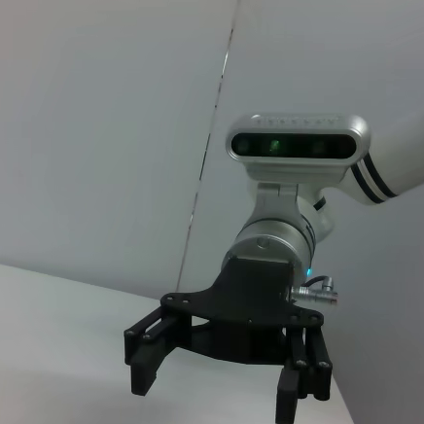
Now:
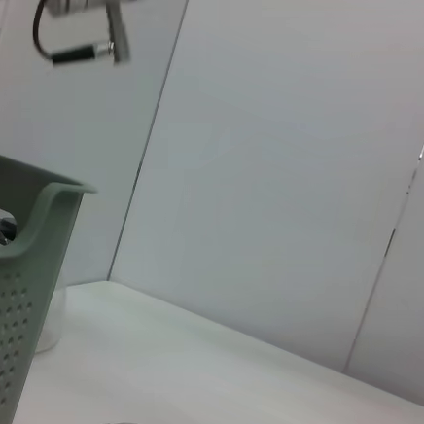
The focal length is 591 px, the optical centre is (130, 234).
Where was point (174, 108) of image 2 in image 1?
out of view
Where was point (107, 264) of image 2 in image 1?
out of view
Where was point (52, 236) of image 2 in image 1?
out of view
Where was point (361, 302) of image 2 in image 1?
[182, 226]
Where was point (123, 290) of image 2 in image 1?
out of view
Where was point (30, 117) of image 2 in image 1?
out of view
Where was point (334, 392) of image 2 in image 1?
hidden
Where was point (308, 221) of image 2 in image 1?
[121, 150]
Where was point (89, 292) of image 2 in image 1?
out of view
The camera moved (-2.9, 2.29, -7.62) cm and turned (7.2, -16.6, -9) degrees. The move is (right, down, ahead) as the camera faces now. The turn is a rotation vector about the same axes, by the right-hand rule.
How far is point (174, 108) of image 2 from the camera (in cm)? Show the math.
Match in image 1: out of view, so can't triangulate
Depth by eye ~ 94.7 cm
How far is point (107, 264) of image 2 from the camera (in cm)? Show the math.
Match in image 1: out of view, so can't triangulate
Depth by eye ~ 97.8 cm
